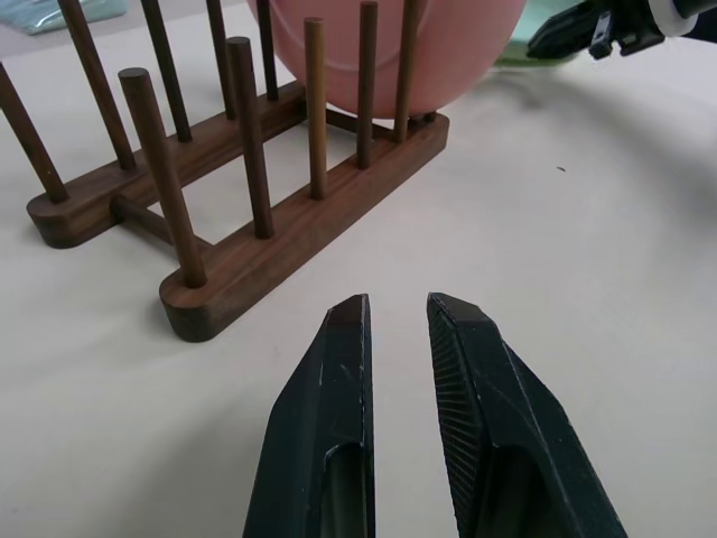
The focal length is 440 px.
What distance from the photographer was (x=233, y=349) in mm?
177

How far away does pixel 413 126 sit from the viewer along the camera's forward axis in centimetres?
28.1

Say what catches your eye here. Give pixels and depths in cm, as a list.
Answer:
- dark wooden peg rack (241, 269): 18.5 cm

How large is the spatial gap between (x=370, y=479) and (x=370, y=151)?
20.0 centimetres

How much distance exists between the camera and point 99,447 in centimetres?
14.4

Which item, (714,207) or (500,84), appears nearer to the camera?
(714,207)

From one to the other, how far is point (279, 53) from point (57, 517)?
27.8 cm

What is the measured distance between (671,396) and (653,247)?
98mm

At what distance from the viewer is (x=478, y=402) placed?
65 millimetres

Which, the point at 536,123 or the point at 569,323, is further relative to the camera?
the point at 536,123

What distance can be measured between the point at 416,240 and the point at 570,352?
0.091 m

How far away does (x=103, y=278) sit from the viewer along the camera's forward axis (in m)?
0.203

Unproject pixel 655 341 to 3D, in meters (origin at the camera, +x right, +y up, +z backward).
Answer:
(0.127, -0.030, -0.186)

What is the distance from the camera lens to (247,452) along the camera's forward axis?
0.145 meters

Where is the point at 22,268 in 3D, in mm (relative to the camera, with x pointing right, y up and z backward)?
(-160, 1, -207)

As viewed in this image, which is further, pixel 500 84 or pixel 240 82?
pixel 500 84

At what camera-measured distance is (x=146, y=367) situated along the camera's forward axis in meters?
0.169

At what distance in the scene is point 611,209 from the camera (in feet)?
0.845
